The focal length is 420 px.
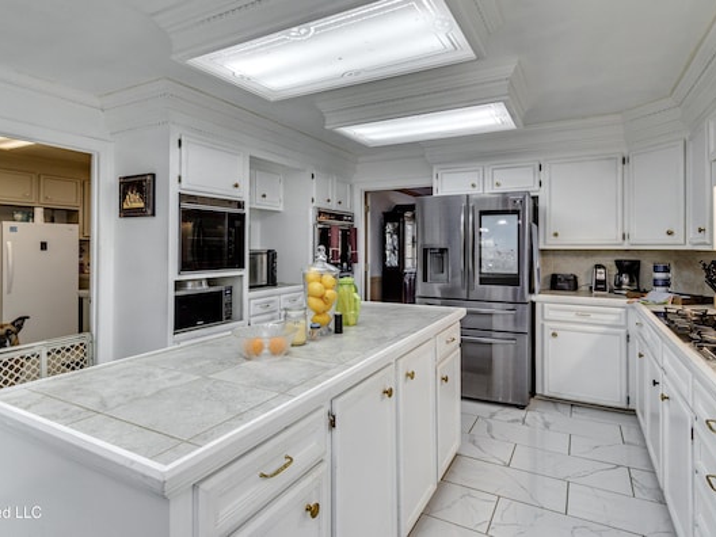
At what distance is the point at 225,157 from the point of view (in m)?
3.32

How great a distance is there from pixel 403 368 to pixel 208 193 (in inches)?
86.7

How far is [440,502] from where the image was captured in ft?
7.12

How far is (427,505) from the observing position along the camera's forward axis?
2.15 meters

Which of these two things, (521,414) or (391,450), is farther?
(521,414)

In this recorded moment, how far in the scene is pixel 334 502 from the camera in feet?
4.12

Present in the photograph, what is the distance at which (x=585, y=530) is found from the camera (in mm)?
1945

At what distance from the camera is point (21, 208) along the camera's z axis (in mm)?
4717

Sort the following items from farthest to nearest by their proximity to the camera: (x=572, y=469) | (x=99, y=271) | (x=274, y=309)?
(x=274, y=309)
(x=99, y=271)
(x=572, y=469)

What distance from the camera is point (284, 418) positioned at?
100 centimetres

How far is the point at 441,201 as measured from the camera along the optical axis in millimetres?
3765

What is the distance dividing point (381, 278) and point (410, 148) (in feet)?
9.56

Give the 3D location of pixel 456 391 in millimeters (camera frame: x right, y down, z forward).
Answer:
(587, 731, 2473)

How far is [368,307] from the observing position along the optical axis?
2669 millimetres

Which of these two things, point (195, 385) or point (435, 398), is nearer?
point (195, 385)

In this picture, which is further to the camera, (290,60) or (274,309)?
(274,309)

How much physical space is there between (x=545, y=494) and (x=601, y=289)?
220cm

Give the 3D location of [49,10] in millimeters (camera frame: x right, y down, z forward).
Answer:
(-1491, -1249, 2041)

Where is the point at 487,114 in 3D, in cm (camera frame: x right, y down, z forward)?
(87, -103, 277)

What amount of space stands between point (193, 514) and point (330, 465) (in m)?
0.51

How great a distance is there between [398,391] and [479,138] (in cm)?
295

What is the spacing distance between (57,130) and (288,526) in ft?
10.3

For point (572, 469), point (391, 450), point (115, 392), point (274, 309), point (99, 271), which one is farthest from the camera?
point (274, 309)
